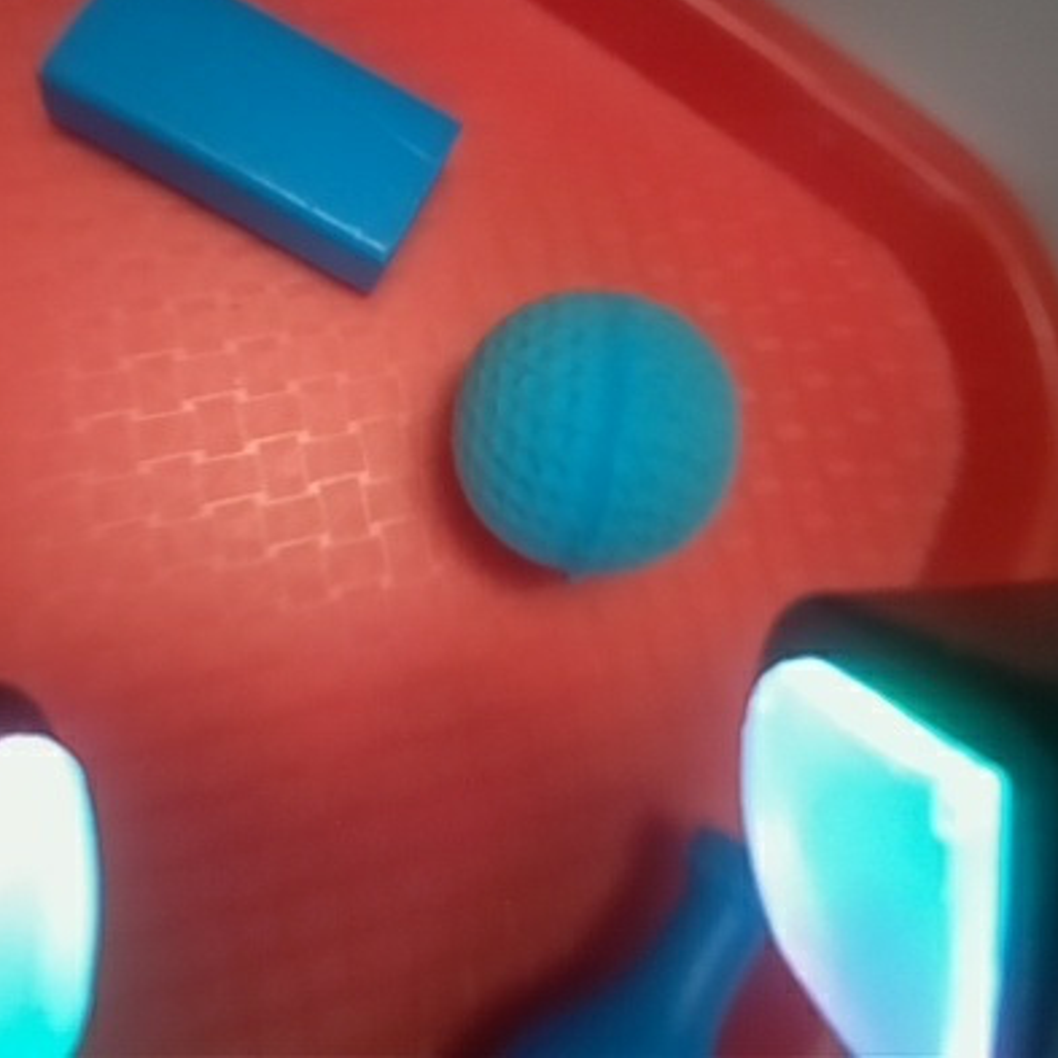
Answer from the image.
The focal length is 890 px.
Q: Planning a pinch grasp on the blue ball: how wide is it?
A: The blue ball: about 38 mm.
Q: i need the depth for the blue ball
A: Maybe 112 mm.
